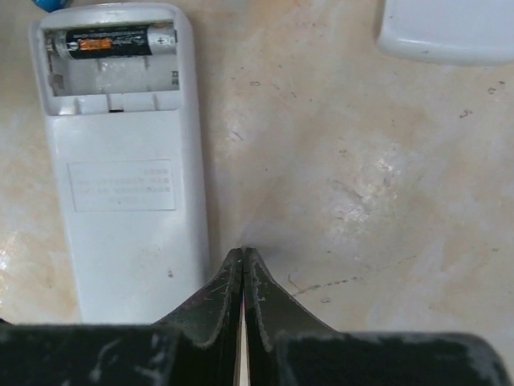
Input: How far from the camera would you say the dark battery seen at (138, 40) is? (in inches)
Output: It's about 5 in away.
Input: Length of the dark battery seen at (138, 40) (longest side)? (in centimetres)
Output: Looks like 4 cm.
